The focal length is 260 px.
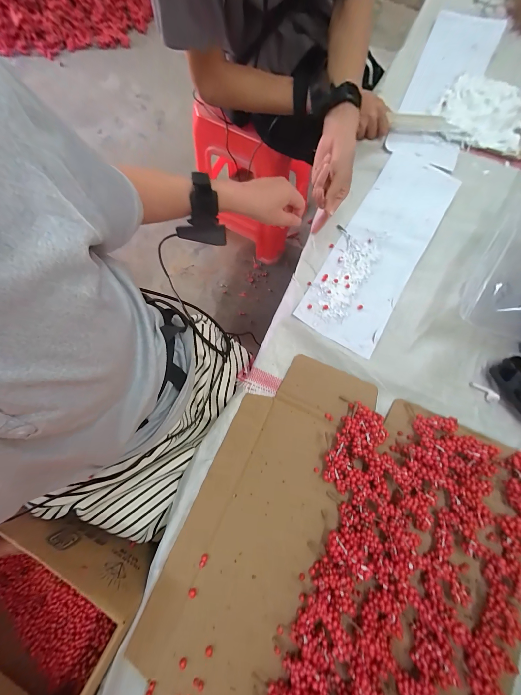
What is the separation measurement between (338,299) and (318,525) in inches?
13.91

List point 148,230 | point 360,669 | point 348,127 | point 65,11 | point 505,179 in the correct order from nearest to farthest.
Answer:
point 360,669 < point 348,127 < point 505,179 < point 148,230 < point 65,11

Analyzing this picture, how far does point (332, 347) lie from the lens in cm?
42.9

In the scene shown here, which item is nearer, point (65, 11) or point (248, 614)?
point (248, 614)

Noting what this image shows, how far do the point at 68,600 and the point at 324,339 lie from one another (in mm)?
632

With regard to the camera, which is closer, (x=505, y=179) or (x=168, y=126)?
(x=505, y=179)

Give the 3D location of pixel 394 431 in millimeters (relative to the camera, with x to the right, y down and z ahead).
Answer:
(208, 130, 403)

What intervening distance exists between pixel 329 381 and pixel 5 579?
2.357 feet

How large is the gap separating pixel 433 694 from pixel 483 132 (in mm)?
909

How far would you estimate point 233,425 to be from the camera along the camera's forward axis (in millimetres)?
407

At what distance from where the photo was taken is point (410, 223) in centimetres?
48.2

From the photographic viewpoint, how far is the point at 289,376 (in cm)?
42.4

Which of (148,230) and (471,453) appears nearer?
(471,453)

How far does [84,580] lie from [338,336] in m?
0.472

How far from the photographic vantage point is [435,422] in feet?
1.276

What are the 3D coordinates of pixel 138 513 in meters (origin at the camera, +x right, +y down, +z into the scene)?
(-0.186, 0.253, 0.394)

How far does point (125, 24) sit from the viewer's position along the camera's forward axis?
147.7 cm

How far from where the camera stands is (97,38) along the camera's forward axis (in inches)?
58.73

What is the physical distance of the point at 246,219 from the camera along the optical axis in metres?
0.982

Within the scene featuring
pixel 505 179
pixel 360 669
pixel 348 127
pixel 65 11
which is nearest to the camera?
pixel 360 669

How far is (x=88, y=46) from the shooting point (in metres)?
1.506

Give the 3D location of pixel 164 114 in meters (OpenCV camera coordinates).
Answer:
(-0.495, -1.195, 1.328)

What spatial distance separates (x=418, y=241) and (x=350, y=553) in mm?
516
